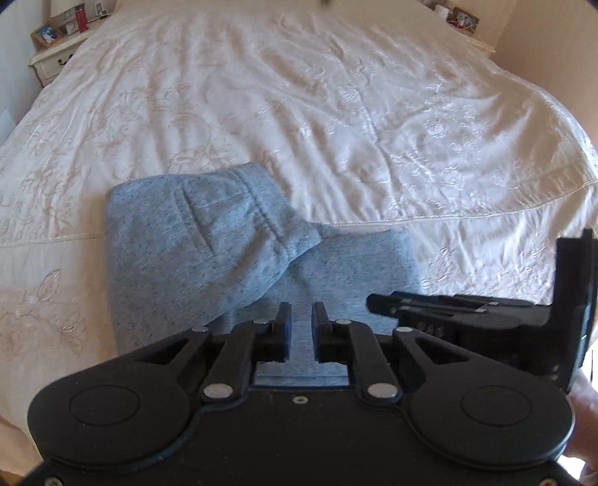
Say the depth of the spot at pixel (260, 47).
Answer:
About 47.1 cm
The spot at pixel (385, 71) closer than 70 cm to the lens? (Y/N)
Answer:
Y
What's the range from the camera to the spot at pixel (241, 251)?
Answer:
About 26.1 cm
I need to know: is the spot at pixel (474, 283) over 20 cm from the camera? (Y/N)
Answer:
Y
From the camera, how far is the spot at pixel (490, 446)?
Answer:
About 3.6 cm
